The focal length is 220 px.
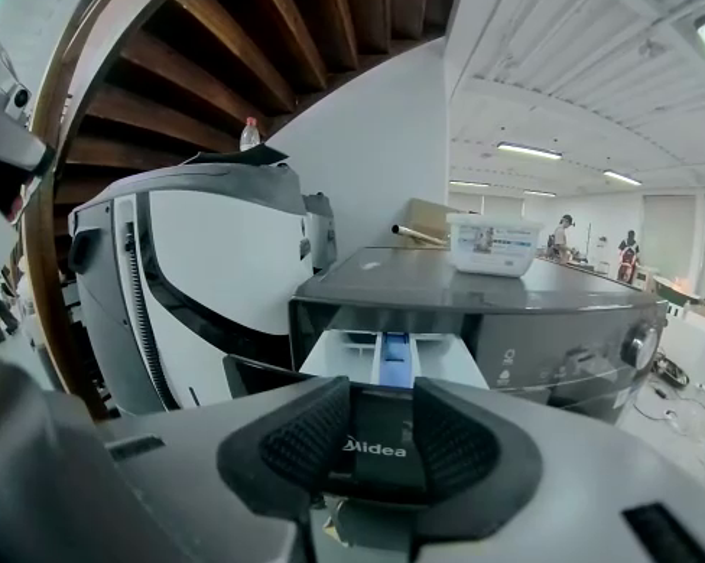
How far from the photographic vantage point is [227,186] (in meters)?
0.384

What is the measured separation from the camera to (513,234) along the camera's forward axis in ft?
0.935

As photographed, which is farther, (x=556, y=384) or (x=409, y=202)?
(x=409, y=202)

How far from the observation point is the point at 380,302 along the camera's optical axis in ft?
0.707

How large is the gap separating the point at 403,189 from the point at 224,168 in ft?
4.447

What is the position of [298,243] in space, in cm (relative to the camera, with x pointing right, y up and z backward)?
(-14.3, 9.9, -56.4)

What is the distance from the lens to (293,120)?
1.407 metres

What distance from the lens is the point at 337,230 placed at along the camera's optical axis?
1.627 metres

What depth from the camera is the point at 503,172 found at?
369.0 centimetres

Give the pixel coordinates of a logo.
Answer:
(372,449)

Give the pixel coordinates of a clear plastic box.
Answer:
(491, 246)

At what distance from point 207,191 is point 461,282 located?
472 mm

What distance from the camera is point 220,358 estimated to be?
41.9 cm

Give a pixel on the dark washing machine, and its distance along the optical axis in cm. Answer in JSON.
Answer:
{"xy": [569, 313], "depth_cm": 16.7}

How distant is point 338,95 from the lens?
4.329ft

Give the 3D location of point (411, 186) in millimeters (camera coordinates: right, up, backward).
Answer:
(423, 705, -1490)

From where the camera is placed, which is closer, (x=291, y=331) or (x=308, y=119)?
(x=291, y=331)

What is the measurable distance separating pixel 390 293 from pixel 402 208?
145.5 cm

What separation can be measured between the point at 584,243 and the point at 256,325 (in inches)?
226.80

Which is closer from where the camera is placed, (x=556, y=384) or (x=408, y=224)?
(x=556, y=384)
